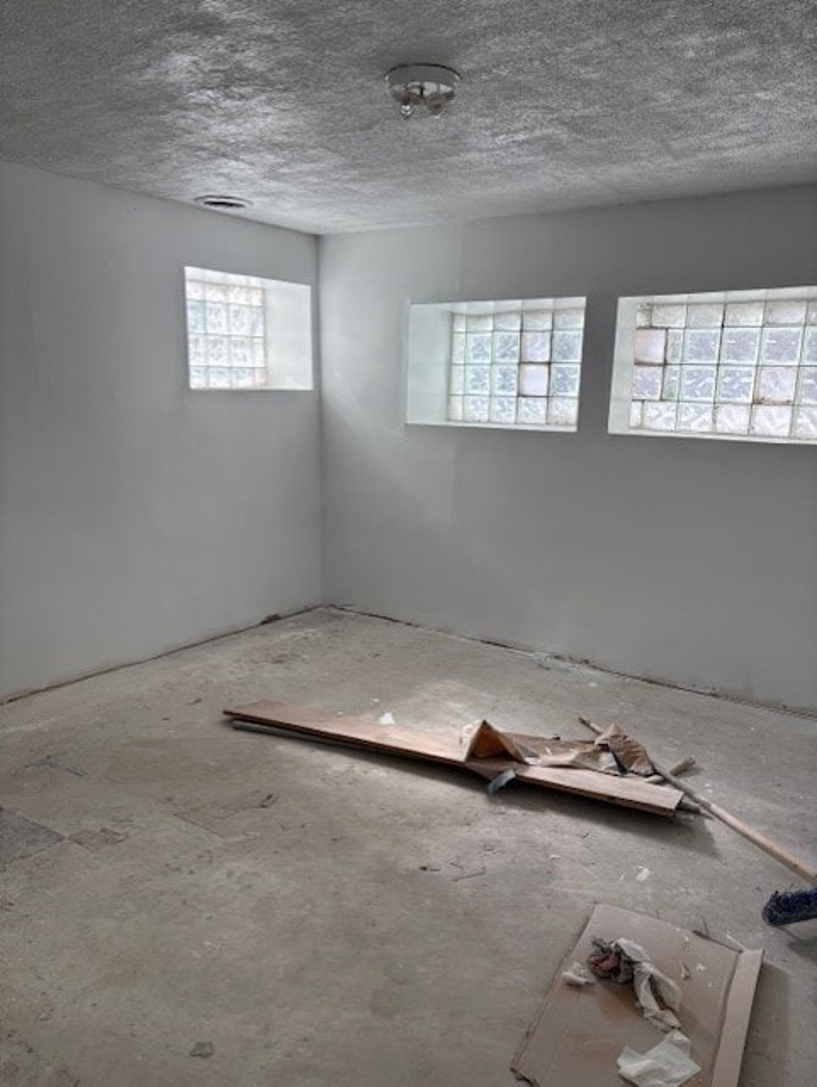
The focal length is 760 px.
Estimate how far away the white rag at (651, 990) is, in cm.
211.9
